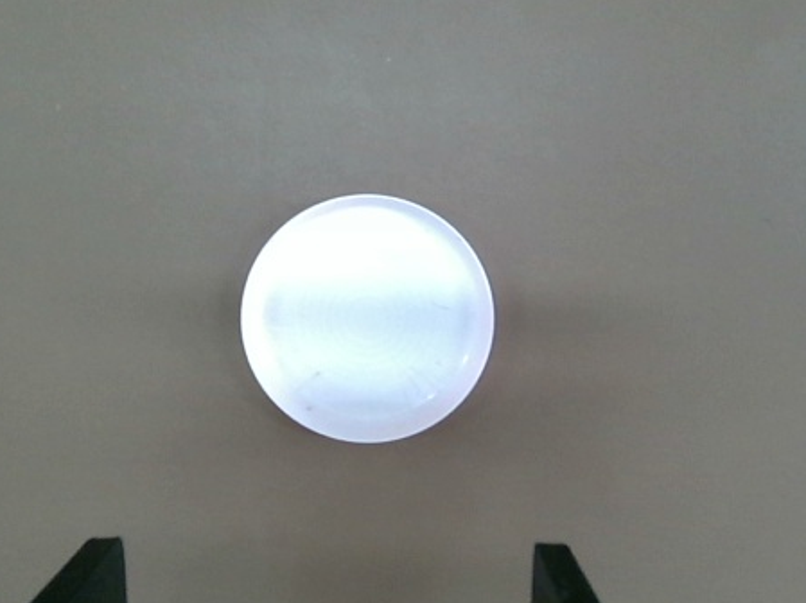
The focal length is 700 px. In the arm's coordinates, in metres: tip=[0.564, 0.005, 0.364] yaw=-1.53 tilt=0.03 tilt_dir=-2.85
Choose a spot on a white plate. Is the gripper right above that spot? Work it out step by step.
White plate: at (367, 304)
Going straight down, the gripper lands at: (359, 319)
Offset right in the image ≈ 0.006 m
Offset up in the image ≈ 0.012 m
Image right, in the arm's axes = (cos(yaw), sin(yaw)) = (cos(-1.53), sin(-1.53)) = (0.041, -0.999)
Image up, in the arm's axes = (-sin(yaw), cos(yaw)) = (0.999, 0.041)
Move = offset right × image right + offset up × image up = 0.006 × (0.041, -0.999) + 0.012 × (0.999, 0.041) = (0.012, -0.006) m
Goal = tip + move = (0.564, 0.005) + (0.012, -0.006) = (0.576, -0.001) m
Distance to move = √(0.012² + (-0.006)²) = 0.013 m
Lined up (within 0.02 m)? 0.013 < 0.02, so yes
